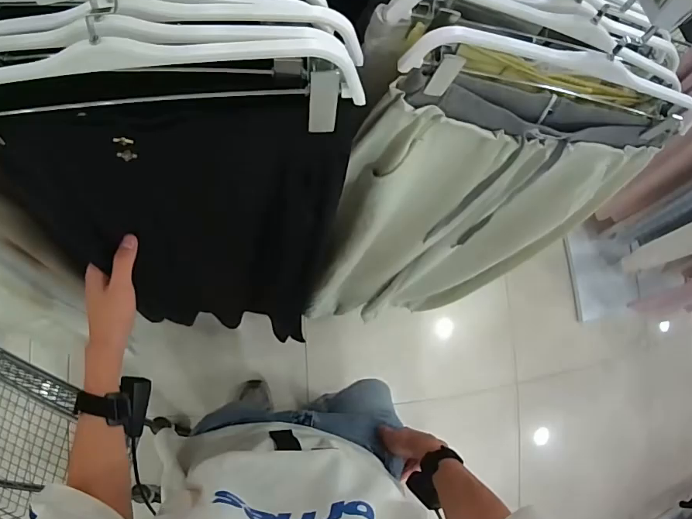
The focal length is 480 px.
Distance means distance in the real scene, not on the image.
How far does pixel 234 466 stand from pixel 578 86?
520mm

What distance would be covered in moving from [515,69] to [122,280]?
1.456 ft

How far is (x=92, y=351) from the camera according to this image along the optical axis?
0.434 m

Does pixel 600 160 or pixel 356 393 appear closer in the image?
pixel 600 160

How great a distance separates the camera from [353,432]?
73.3 centimetres

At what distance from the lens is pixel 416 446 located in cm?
67.2

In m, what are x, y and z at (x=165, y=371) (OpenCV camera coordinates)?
(-0.544, 0.361, 1.382)

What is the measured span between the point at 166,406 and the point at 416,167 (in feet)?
3.761

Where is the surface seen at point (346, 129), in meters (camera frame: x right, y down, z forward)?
(0.002, -0.099, 0.361)

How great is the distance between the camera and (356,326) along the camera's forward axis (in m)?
1.476

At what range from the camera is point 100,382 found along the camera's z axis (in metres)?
0.423

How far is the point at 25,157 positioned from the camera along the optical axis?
0.347 m

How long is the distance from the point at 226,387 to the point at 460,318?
0.799m

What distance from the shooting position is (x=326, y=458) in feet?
1.511

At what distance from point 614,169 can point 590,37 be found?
0.211m

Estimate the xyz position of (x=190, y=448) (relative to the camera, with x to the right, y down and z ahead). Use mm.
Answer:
(-194, 259, 584)

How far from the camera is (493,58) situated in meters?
0.416

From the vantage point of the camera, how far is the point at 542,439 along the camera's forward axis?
150.4 cm

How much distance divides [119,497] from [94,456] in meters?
0.050
